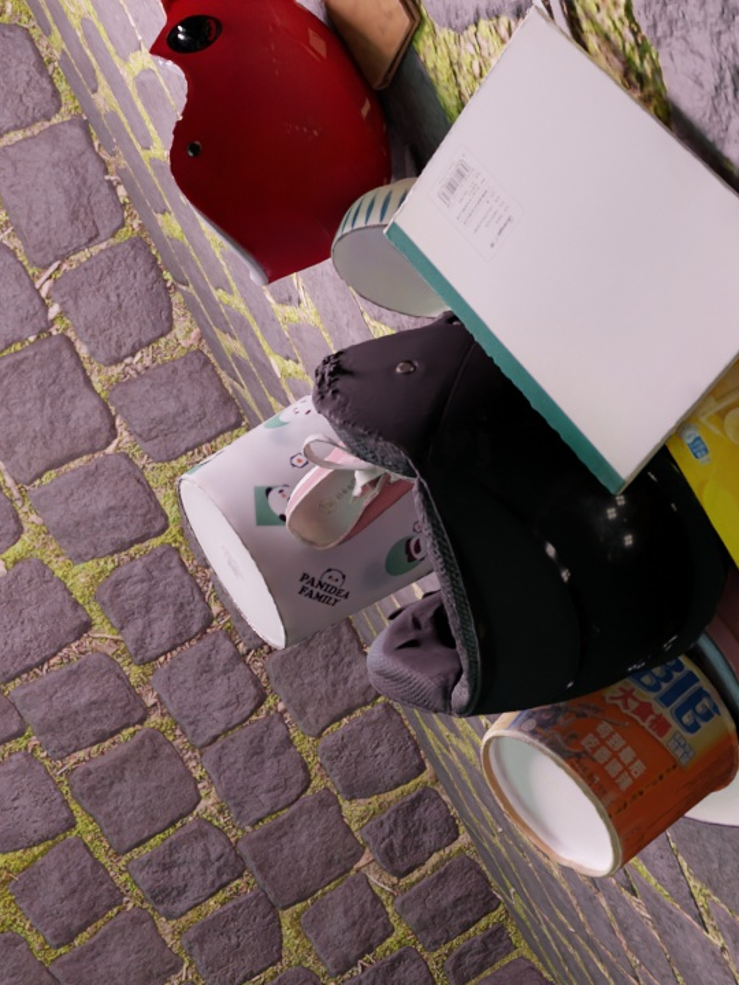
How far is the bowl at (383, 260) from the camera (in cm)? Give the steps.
Edges: (395, 180), (430, 317)
Physical size ≈ 10.3 cm
Size in the image = √((430 − 395)² + (317 − 180)²) = 141 px
Focal length ≈ 1260 px
Depth = focal length × physical size / size in the image = 1260 × 10.3 / 141 = 92.0 cm
